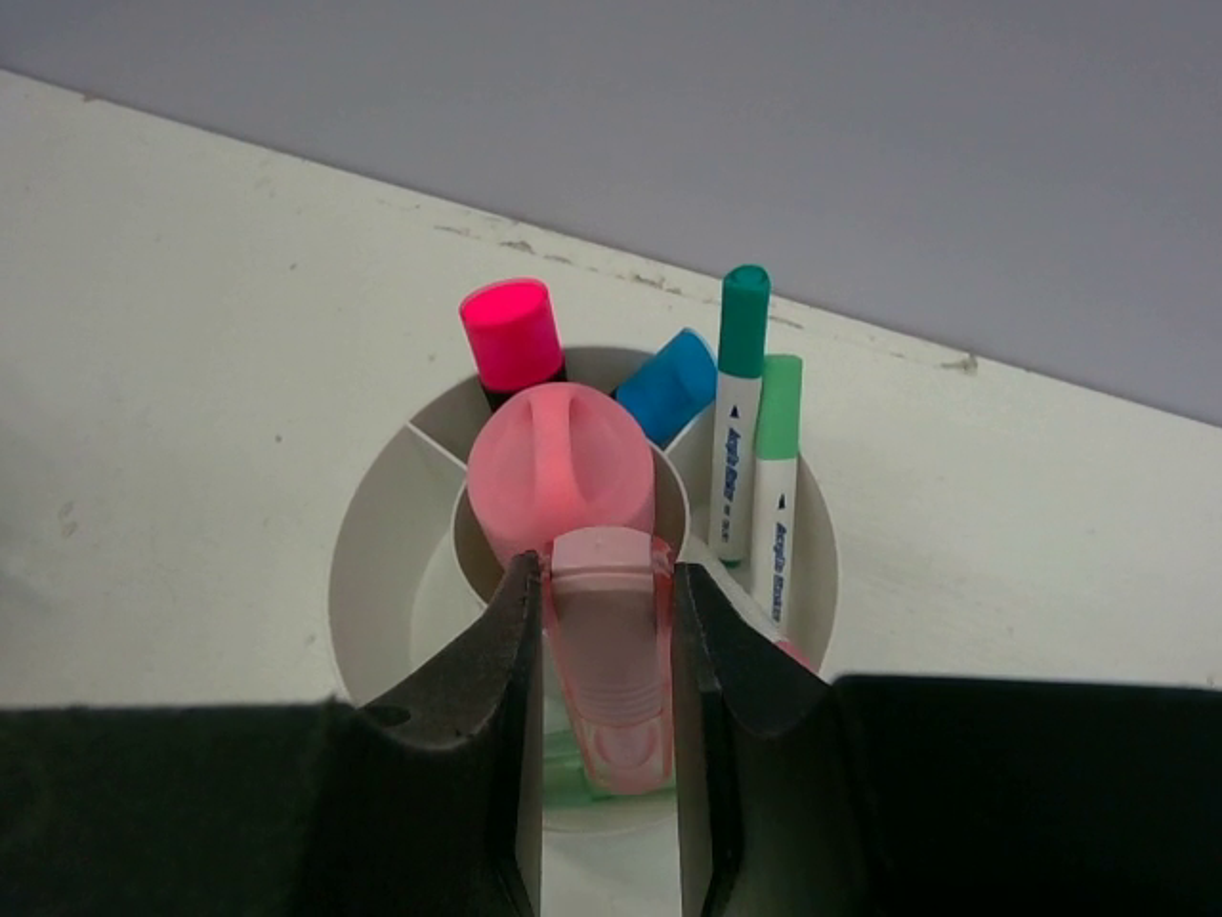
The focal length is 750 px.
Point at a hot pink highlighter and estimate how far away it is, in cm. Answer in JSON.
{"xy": [510, 337], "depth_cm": 21.5}
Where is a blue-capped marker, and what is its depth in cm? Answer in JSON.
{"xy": [667, 386], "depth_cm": 23.2}
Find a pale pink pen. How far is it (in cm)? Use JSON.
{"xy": [613, 688], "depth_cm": 15.2}
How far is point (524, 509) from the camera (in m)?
0.156
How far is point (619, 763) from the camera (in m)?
0.171
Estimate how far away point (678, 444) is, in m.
0.223
